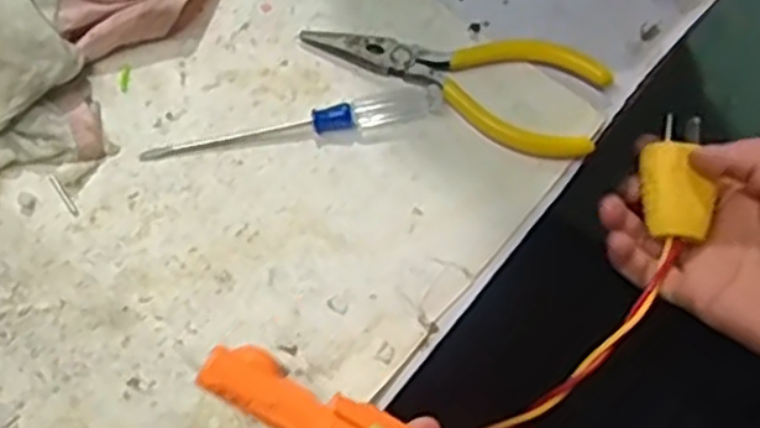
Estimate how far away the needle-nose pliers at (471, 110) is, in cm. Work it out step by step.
Edges: (335, 57), (594, 136)
True size parallel to the image plane ~ 11.5 cm
Apparent size = sqrt((594 - 335)**2 + (136 - 57)**2) = 271 px
Focal length ~ 890 px
Distance = focal length * true size / apparent size = 890 * 11.5 / 271 = 37.8 cm
